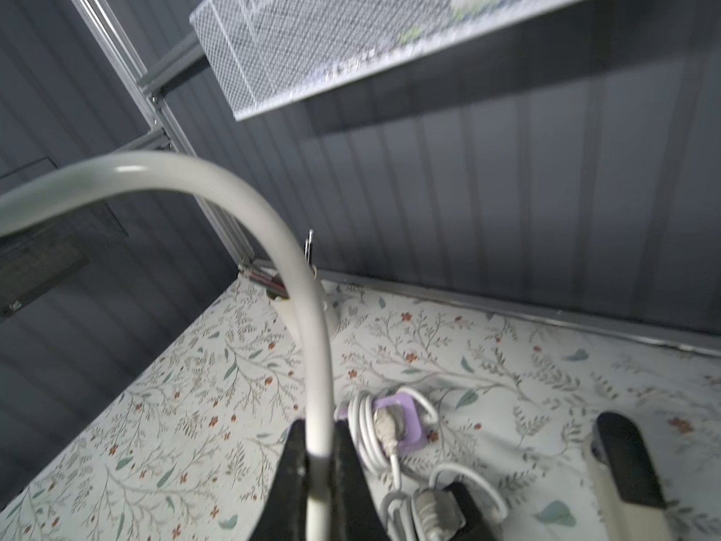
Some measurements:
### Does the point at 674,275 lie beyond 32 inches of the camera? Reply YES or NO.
NO

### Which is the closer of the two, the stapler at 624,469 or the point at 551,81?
the stapler at 624,469

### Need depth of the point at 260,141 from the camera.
22.1 inches

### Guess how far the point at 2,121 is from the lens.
18.0 inches

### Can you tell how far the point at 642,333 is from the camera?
15.3 inches

